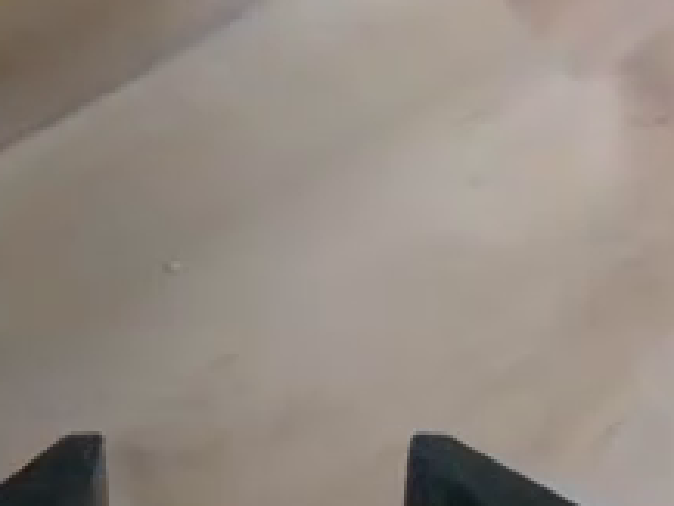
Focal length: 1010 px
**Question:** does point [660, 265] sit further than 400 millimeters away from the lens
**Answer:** Nope

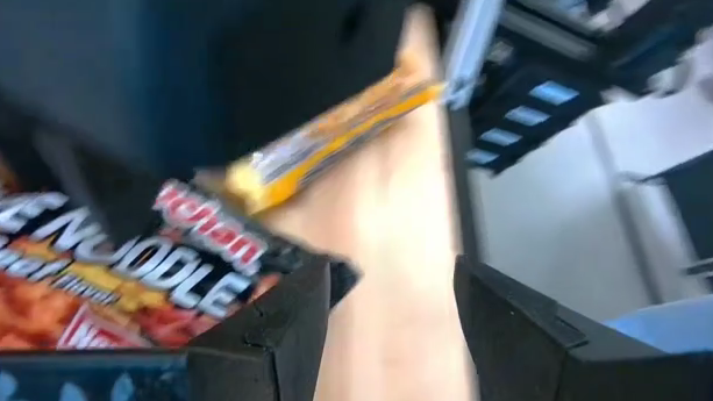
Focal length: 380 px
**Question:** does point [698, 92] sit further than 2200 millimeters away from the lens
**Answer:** Yep

